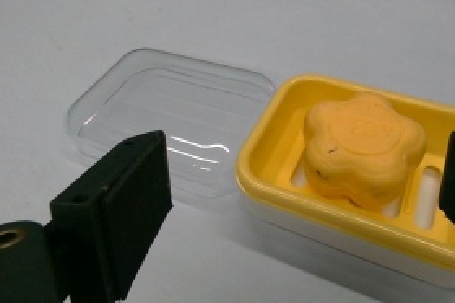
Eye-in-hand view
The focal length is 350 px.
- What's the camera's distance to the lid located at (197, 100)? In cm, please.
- 26.5 centimetres
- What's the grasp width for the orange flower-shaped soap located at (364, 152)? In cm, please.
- 5.9 centimetres
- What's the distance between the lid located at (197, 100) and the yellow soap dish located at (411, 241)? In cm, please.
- 17.9 centimetres
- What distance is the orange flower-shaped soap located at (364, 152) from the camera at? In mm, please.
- 168 millimetres
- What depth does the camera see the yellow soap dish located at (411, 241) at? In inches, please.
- 5.9 inches
